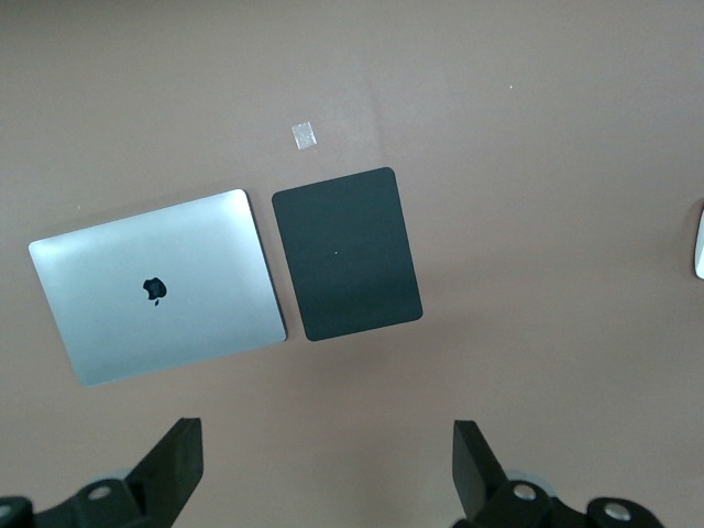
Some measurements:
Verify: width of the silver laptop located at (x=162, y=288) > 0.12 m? Yep.
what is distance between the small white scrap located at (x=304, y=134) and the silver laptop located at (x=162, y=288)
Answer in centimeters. I'd say 27.7 cm.
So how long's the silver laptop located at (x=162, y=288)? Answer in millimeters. Approximately 304 mm.
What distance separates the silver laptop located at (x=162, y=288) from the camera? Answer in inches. The silver laptop located at (x=162, y=288) sits about 22.3 in away.
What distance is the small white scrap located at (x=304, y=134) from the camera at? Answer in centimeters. Around 53.7 cm.
